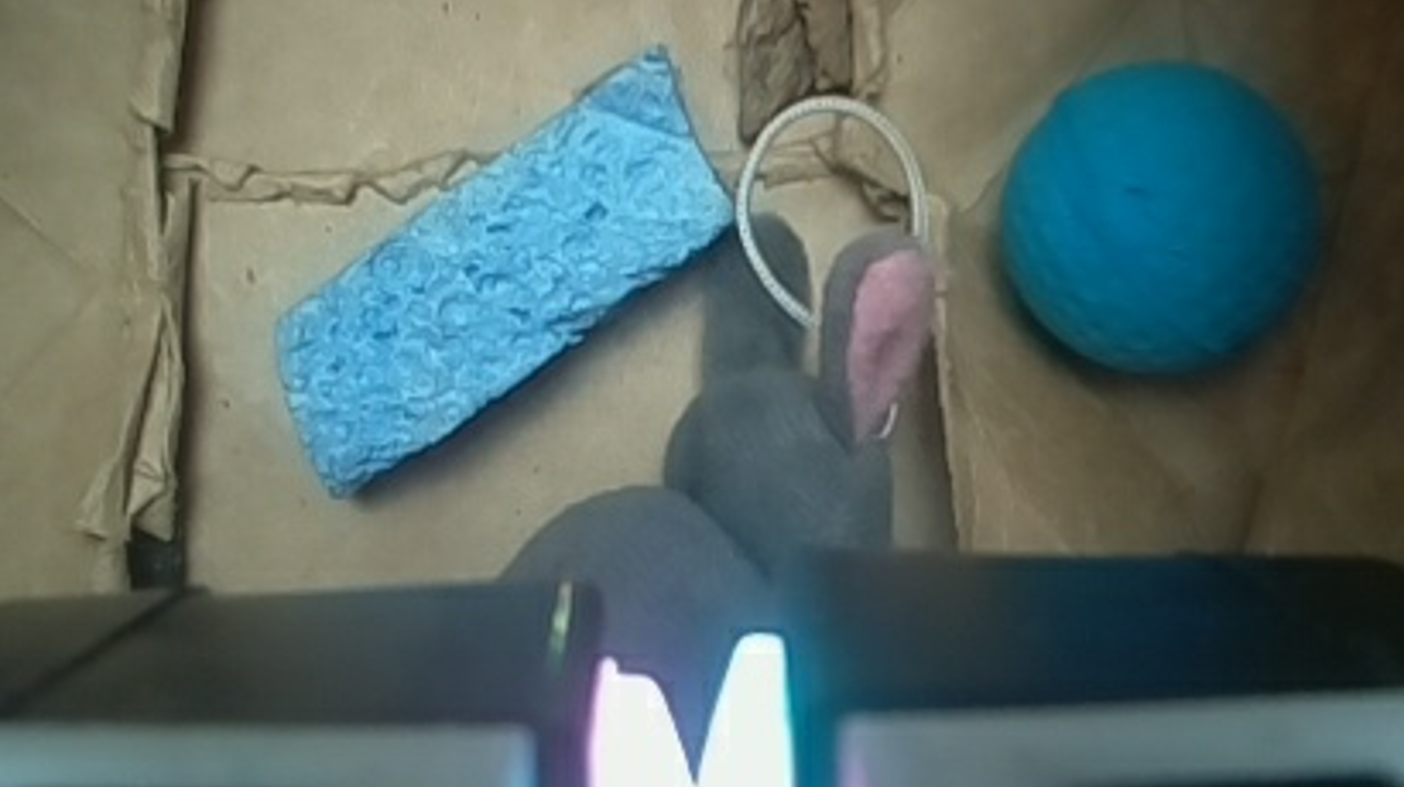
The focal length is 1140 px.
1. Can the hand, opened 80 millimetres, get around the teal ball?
yes
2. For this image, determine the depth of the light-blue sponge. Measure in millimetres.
153 millimetres
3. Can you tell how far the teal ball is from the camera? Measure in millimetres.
140 millimetres
